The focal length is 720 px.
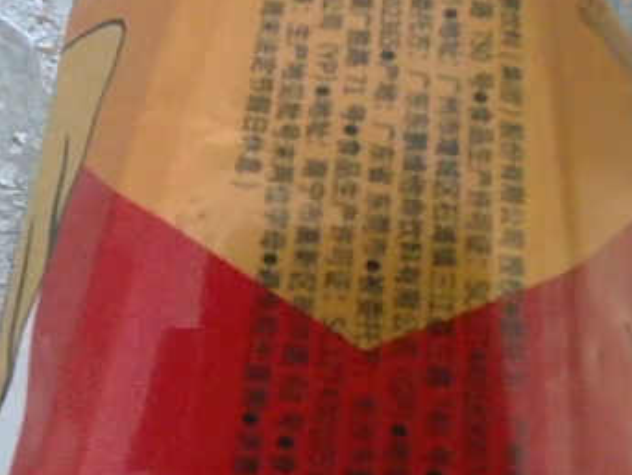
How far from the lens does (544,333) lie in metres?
0.056

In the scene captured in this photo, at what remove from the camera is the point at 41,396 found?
0.176 feet

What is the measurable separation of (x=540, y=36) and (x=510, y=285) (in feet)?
0.075

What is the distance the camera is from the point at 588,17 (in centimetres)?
6.7

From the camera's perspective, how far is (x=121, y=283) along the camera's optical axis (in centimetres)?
5.4

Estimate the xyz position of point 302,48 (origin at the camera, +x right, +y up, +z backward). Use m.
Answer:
(-0.001, 0.016, -0.060)

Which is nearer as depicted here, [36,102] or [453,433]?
[453,433]

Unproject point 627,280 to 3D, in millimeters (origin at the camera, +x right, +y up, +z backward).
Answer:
(26, -4, -63)

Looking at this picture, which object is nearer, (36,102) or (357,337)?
(357,337)

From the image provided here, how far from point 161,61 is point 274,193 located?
0.050ft

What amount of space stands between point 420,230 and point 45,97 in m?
0.073

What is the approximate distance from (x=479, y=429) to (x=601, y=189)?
0.079 ft

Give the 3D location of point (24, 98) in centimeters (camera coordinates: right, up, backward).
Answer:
(-4.4, 2.1, -10.6)

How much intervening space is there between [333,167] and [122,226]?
17 millimetres

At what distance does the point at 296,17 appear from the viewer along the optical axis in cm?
6.0

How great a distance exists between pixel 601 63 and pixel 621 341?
2.5cm

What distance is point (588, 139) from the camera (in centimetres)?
6.3

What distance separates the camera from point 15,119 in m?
0.105

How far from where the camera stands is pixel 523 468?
0.053 metres

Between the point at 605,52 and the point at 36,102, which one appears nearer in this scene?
the point at 605,52

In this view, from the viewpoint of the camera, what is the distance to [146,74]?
59 mm
